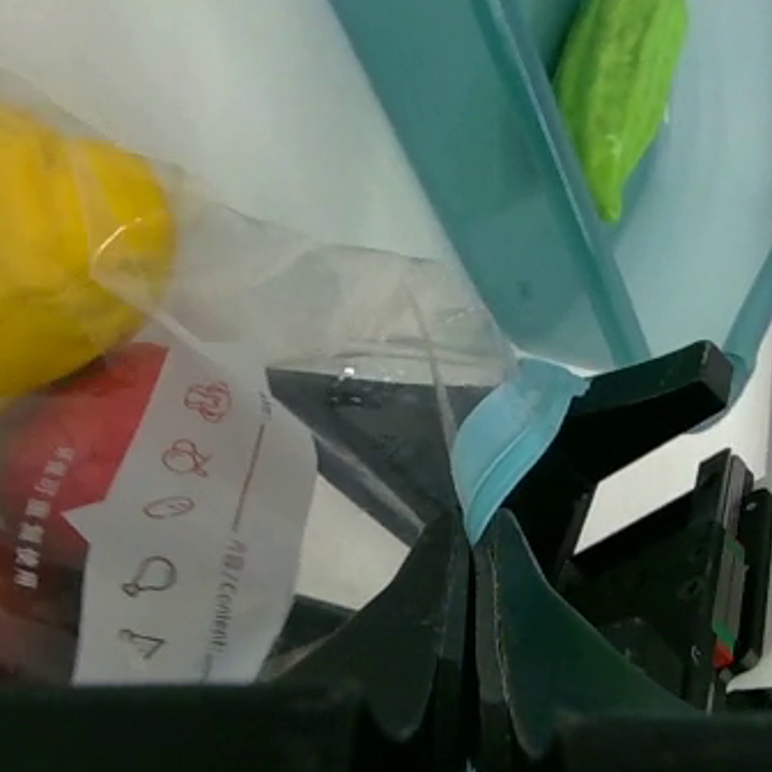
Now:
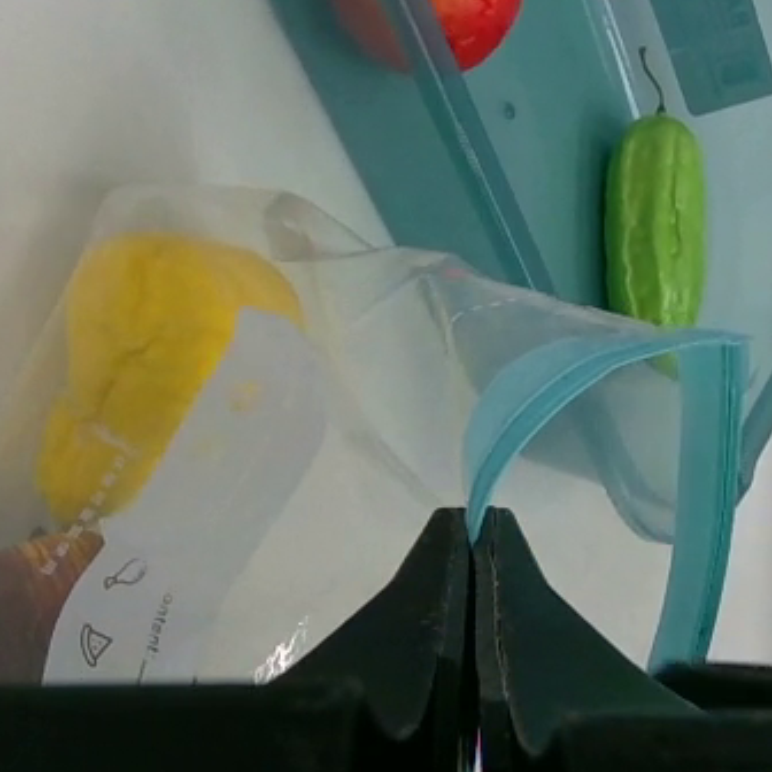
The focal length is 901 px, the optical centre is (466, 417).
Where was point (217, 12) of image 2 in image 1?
out of view
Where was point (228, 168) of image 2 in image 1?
[198, 8]
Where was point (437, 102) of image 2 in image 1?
out of view
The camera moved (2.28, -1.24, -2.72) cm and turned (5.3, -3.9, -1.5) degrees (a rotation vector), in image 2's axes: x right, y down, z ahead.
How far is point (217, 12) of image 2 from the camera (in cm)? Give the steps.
In image 1: out of view, so can't triangulate
Depth: about 29.4 cm
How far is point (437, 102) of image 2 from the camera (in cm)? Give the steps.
In image 1: out of view, so can't triangulate
Depth: about 25.8 cm
